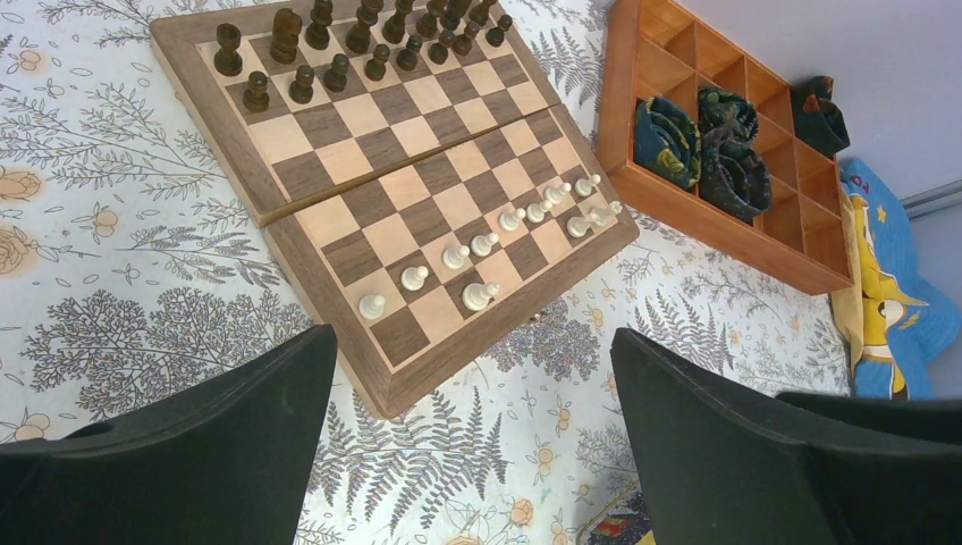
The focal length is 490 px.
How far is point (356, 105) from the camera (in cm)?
35.3
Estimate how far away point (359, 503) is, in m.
0.303
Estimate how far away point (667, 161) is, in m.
0.434
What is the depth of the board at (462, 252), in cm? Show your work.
Physical size ~ 14.2 cm
Edge pixels: (409, 164), (509, 331)
Size in the image = sqrt((509 - 409)**2 + (331 - 164)**2) = 195 px
Depth = focal length * physical size / size in the image = 490 * 14.2 / 195 = 35.7 cm
